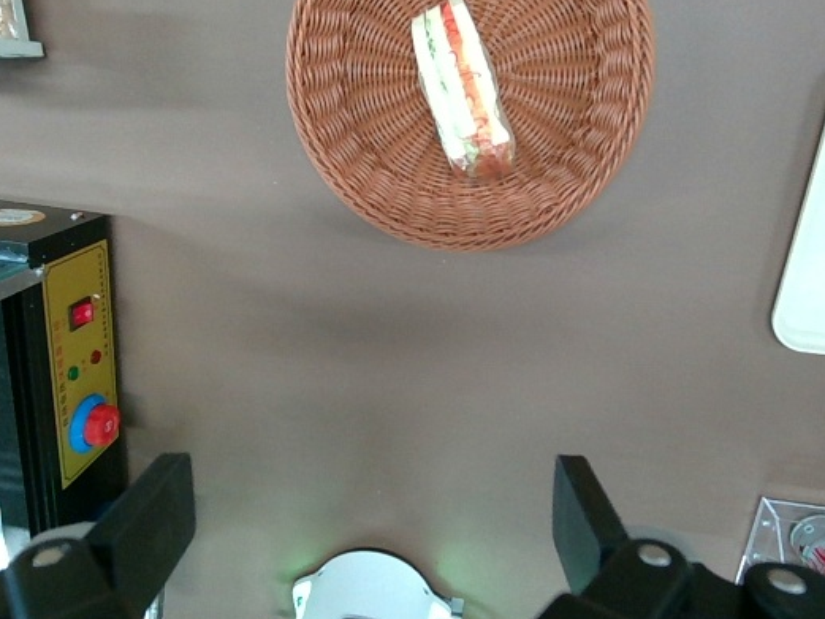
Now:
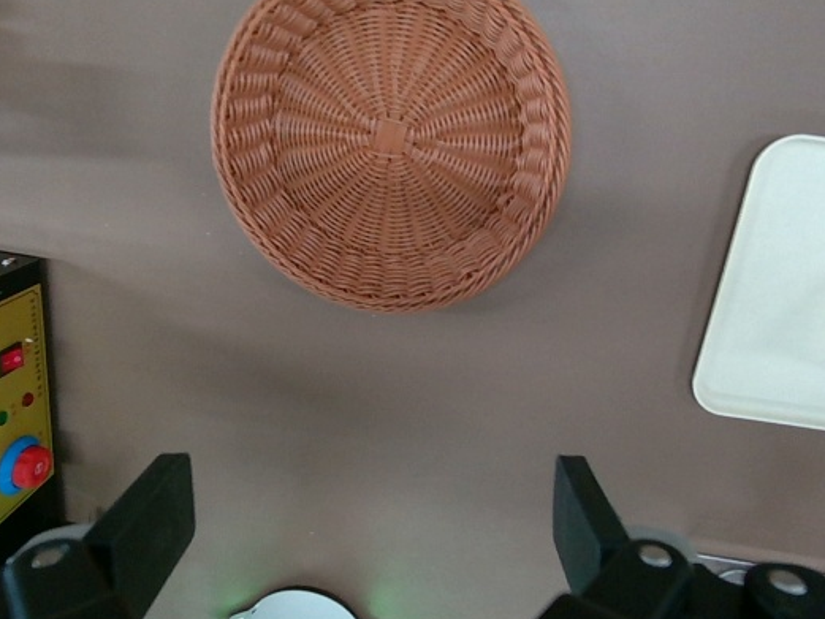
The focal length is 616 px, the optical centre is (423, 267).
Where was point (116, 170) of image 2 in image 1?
[182, 120]
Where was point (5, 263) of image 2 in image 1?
[73, 217]
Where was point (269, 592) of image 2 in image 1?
[336, 554]
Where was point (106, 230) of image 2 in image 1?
[172, 183]
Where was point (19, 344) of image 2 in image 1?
[89, 299]
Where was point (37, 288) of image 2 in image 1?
[103, 244]
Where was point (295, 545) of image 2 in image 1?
[362, 505]
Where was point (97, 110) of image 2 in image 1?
[163, 58]
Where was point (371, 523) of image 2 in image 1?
[440, 479]
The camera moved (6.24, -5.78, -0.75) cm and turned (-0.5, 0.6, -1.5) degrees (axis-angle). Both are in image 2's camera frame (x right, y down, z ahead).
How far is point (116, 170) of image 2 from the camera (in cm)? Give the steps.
Match in image 1: (182, 120)
Lens distortion: small
Corrected for the turn = (182, 120) rotated by (0.5, -0.6, 1.5) degrees = (178, 107)
Parallax in y = 107 − 170 = -63 px
Pixels from centre = 107 − 267 = -160 px
Depth = (focal length × move down − pixels from centre × move ahead) / parallax = (616 × (-5.78) − (-160) × (-0.75)) / (-63) = (-3560.48 − 120) / (-63) = -3680.48 / (-63) = 58.4 cm
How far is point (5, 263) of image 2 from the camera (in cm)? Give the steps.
Match in image 1: (73, 217)
Lens distortion: small
Corrected for the turn = (73, 217) rotated by (0.5, -0.6, 1.5) degrees = (66, 202)
Parallax in x = 66 − 5 = 61 px
Pixels from centre = 66 − 423 = -357 px
Depth = (focal length × move right − pixels from centre × move ahead) / parallax = (616 × 6.24 − (-357) × (-0.75)) / 61 = (3843.84 − 267.75) / 61 = 3576.09 / 61 = 58.6 cm
